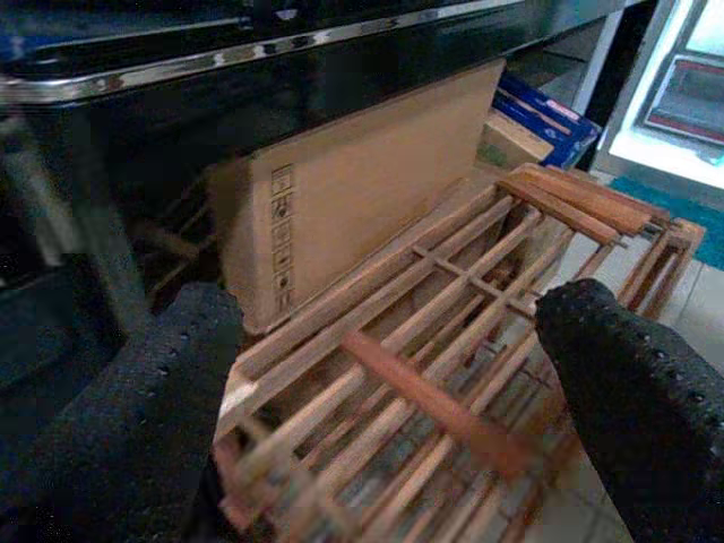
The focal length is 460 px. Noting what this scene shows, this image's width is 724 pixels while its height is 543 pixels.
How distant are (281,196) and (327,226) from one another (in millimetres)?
75

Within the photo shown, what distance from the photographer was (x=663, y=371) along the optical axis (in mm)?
70

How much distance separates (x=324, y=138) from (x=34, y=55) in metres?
0.214

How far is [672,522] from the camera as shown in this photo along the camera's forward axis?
6.5cm

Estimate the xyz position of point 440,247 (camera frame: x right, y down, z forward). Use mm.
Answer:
(81, -23, 458)

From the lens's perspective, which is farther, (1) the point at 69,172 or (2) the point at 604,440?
(1) the point at 69,172

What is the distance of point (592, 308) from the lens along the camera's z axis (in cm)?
8.8

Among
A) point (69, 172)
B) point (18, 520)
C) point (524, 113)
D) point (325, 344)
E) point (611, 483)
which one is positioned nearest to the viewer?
point (18, 520)

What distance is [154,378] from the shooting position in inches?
2.68

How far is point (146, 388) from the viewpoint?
2.62 inches

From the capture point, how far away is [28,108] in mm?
218

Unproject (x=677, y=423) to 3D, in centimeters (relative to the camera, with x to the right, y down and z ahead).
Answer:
(4.5, 2.2, 6.4)

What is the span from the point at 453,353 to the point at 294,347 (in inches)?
4.98

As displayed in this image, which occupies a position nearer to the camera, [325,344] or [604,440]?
[604,440]

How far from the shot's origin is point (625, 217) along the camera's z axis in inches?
20.50

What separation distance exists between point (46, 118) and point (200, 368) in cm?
20.9

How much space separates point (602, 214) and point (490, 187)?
0.422 feet

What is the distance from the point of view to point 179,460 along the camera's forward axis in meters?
0.074

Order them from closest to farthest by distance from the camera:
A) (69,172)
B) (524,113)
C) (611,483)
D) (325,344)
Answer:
(611,483) < (69,172) < (325,344) < (524,113)

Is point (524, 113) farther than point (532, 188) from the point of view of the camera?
Yes

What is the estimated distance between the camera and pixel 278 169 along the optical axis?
36.4cm

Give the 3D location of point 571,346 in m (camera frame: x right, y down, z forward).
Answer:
(0.041, 0.015, 0.089)

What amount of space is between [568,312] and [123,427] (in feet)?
0.265
